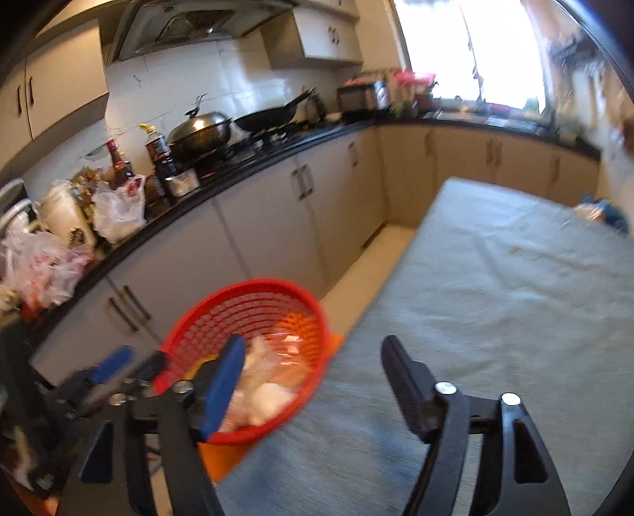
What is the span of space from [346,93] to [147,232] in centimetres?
138.8

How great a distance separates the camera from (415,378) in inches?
3.06

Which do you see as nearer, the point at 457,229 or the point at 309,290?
the point at 457,229

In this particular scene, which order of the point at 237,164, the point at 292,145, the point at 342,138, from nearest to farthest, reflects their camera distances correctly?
the point at 237,164 → the point at 292,145 → the point at 342,138

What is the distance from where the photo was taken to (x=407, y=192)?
1.44m

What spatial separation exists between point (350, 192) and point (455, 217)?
3.146ft

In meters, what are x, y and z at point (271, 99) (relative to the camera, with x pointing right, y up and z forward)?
(-0.259, 1.120, 1.250)

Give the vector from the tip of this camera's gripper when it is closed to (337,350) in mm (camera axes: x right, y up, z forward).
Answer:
(21, -31, 77)

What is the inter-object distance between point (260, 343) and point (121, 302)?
1.591 feet

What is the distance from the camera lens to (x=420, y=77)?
3.690ft

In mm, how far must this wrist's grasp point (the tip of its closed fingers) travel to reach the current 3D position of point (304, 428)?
83

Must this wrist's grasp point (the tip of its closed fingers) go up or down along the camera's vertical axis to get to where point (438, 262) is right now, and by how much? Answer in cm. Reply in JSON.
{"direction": "up", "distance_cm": 4.9}

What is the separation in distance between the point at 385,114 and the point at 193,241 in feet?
4.44

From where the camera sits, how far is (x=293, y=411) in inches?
6.47

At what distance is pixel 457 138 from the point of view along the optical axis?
100.5 centimetres

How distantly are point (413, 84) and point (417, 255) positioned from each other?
164.4 centimetres

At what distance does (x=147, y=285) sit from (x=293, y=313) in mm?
513

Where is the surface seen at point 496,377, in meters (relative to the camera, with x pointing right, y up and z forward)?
(0.150, -0.084, 0.142)

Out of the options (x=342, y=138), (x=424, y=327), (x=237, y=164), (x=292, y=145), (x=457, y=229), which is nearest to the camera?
(x=424, y=327)

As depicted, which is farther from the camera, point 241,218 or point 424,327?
point 241,218

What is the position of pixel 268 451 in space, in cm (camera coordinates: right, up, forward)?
(-3.3, -13.2, 14.3)

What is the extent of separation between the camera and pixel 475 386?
144 mm

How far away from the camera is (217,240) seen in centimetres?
71.8

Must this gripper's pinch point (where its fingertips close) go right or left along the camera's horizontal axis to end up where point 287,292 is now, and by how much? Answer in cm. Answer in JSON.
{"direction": "left", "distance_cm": 2.9}

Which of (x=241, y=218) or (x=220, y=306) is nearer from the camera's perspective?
(x=220, y=306)

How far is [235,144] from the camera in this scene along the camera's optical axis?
111.3 centimetres

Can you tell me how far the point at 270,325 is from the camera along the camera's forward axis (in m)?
0.33
